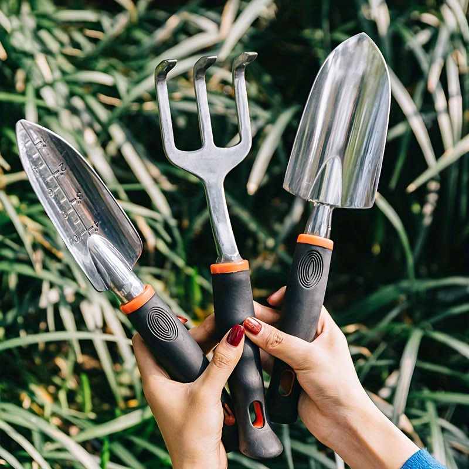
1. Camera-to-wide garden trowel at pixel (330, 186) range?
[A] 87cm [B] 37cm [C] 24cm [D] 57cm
D
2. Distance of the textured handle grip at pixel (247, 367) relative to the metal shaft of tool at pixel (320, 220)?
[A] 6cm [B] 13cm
B
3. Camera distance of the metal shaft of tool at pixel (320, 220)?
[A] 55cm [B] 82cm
A
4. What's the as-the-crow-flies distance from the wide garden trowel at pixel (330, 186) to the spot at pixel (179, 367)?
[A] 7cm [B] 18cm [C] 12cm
B
